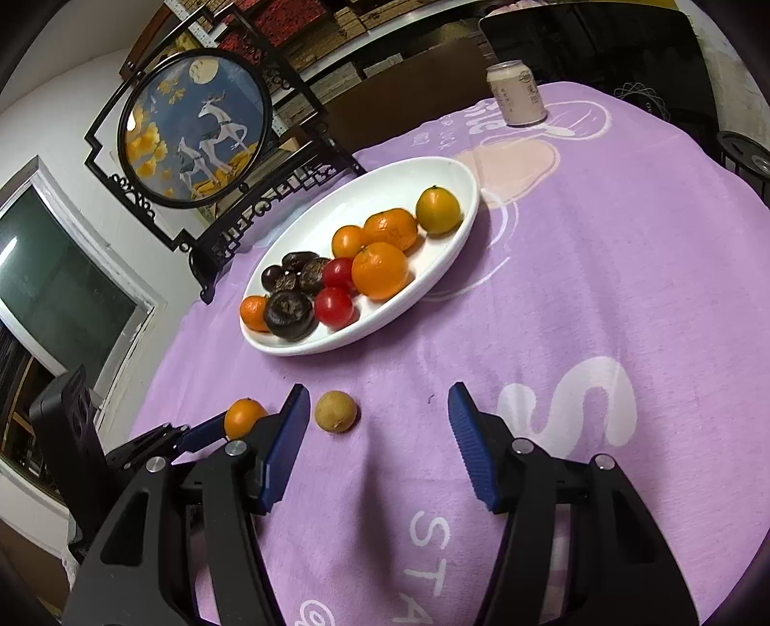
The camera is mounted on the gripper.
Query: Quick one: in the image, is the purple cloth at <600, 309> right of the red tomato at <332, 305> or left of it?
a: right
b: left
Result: a
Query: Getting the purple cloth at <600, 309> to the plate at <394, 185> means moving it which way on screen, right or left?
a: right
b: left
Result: b
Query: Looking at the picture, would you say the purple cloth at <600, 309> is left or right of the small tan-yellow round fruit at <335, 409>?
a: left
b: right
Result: b
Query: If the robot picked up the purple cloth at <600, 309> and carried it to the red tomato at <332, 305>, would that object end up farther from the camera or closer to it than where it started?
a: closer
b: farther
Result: b
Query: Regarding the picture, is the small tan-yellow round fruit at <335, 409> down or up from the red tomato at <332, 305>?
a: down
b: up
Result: a
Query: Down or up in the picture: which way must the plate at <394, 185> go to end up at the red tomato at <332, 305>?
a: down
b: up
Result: a
